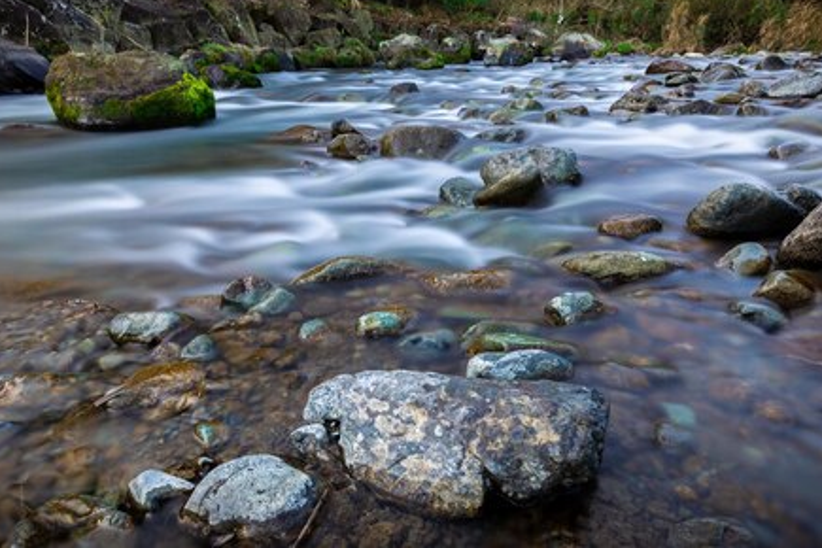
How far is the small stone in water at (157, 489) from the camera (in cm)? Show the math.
Edge pixels: (136, 506), (190, 481)
Real size ≈ 13.3 cm
Size in pixels = √((190 - 136)² + (506 - 481)²) = 60 px
Focal length ≈ 650 px
Depth = focal length × real size / size in pixels = 650 × 13.3 / 60 = 144.1 cm
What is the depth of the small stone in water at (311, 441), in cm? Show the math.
Edge pixels: (289, 441), (330, 441)
Real size ≈ 9.9 cm
Size in pixels = 330 - 289 = 41 px
Depth = focal length × real size / size in pixels = 650 × 9.9 / 41 = 157.0 cm
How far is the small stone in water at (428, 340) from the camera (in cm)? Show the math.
Edge pixels: (400, 340), (456, 340)
Real size ≈ 18.8 cm
Size in pixels = 456 - 400 = 56 px
Depth = focal length × real size / size in pixels = 650 × 18.8 / 56 = 218.2 cm
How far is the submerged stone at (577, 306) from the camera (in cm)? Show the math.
Edge pixels: (544, 316), (597, 297)
Real size ≈ 19.9 cm
Size in pixels = √((597 - 544)² + (316 - 297)²) = 56 px
Depth = focal length × real size / size in pixels = 650 × 19.9 / 56 = 231.0 cm
